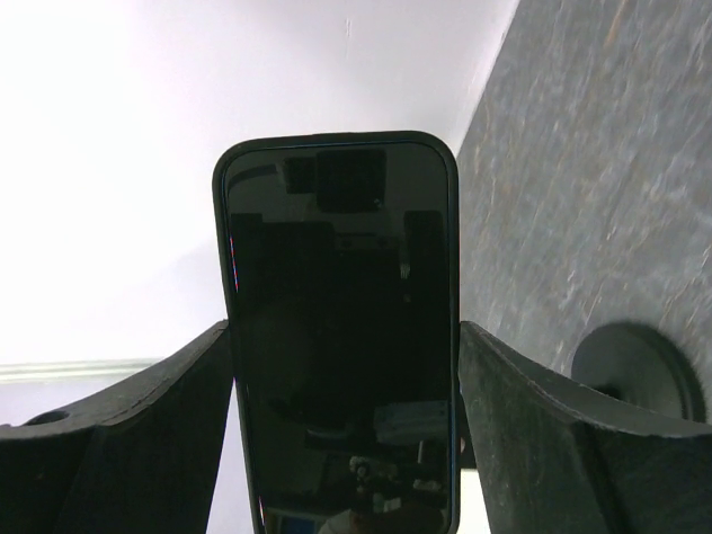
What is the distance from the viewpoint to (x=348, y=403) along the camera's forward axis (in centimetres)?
14.8

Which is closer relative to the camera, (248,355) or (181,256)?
(248,355)

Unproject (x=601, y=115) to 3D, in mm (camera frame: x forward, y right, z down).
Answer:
(379, 212, -131)

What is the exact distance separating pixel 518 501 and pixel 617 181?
13.62 inches

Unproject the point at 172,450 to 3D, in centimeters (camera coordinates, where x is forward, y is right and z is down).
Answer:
(8.9, -3.7, 3.7)

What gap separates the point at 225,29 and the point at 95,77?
174 mm

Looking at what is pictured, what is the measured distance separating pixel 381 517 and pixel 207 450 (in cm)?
8.1

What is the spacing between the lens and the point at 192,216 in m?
0.721

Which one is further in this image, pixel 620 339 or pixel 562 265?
pixel 562 265

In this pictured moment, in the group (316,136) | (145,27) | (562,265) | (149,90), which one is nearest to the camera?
(316,136)

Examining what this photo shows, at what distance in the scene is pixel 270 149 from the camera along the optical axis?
13.4 cm

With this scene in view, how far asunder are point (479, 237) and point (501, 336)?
13.7 centimetres

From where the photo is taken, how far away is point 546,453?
7.9cm

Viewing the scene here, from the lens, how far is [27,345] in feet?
3.052

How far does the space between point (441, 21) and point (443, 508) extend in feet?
1.781

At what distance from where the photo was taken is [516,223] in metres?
0.504

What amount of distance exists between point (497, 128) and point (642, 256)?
0.264 m

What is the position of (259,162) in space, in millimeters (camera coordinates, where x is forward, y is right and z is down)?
(135, -30, -32)

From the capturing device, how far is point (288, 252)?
0.459ft

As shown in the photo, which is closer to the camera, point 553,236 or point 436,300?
point 436,300

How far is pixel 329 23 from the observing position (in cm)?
52.1

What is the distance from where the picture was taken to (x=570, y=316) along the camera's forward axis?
417 mm

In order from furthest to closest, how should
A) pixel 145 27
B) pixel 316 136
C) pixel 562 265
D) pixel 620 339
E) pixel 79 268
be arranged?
pixel 79 268 → pixel 145 27 → pixel 562 265 → pixel 620 339 → pixel 316 136
